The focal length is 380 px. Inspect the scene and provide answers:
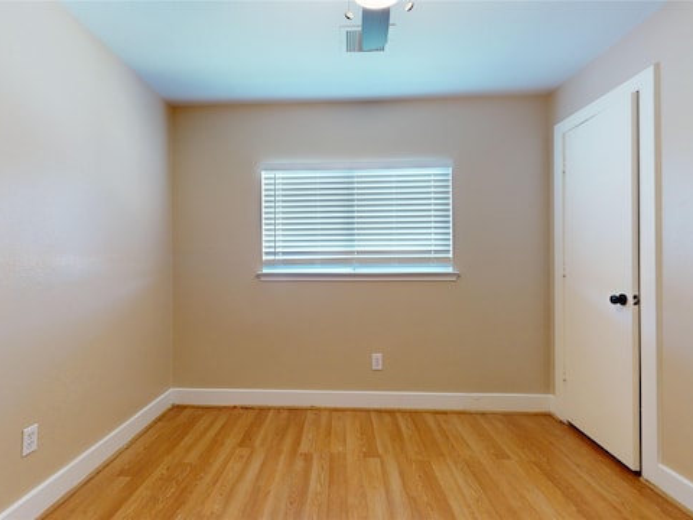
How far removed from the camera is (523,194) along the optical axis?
3103 millimetres

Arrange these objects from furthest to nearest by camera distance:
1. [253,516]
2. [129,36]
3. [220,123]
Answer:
[220,123]
[129,36]
[253,516]

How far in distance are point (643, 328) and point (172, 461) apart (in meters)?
2.74

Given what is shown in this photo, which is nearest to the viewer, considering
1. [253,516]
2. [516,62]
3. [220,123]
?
[253,516]

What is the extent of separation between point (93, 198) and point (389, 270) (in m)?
2.09

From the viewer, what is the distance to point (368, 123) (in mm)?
3098

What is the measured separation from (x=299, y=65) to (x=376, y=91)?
26.8 inches

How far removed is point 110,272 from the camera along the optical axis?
2240 millimetres

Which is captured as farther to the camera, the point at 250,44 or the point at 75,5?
the point at 250,44

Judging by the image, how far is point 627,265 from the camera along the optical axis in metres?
2.25

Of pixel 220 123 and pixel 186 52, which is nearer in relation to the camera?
pixel 186 52

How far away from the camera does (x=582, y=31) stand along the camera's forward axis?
2.25 meters

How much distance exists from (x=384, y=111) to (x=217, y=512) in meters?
2.86

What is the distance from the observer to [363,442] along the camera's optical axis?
8.22 ft

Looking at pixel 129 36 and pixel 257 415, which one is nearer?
pixel 129 36

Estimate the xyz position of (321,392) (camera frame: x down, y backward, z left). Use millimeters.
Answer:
(1067, -3088, 213)

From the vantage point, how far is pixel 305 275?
10.1 feet

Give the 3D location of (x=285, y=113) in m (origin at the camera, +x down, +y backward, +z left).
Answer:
(-1.19, -3.09, 0.51)

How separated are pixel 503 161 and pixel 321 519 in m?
2.73

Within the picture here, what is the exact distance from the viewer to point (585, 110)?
2.62 meters

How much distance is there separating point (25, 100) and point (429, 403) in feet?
10.3

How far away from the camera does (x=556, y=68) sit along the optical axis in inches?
106

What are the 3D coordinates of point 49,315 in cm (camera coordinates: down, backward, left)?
(27, -176, 144)
